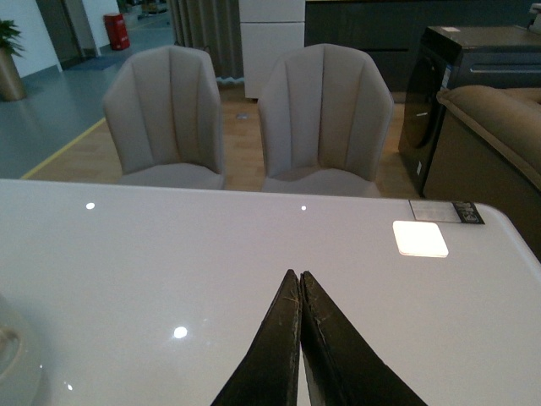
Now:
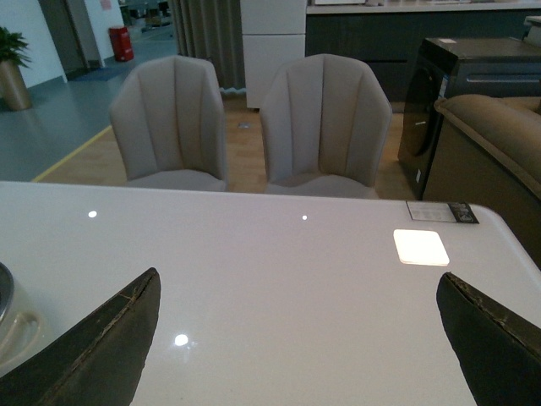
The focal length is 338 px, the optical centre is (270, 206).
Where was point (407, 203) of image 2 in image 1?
[410, 202]
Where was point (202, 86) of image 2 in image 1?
[198, 78]
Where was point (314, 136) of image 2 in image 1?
[314, 129]
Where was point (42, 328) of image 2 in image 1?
[25, 344]
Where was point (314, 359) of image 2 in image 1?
hidden
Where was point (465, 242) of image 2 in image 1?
[470, 242]
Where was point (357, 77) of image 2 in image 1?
[359, 68]
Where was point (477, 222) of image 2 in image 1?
[482, 222]
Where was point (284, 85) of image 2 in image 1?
[283, 77]
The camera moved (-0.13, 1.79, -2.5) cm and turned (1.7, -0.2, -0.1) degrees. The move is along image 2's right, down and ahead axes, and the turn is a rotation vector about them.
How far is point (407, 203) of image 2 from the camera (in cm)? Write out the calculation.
In image 1: (410, 202)
Lens distortion: small
Without the rotation = (410, 202) rotated by (-1.7, 0.2, 0.1) degrees = (411, 212)
Parallax in y = 212 - 203 = 9 px, too small to triangulate
Depth by eye ≈ 77.2 cm
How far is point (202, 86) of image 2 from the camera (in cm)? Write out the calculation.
In image 1: (198, 78)
Lens distortion: small
Without the rotation = (198, 78) rotated by (-1.7, 0.2, 0.1) degrees = (200, 89)
Parallax in y = 89 - 86 = 3 px, too small to triangulate
Depth by eye ≈ 119.9 cm
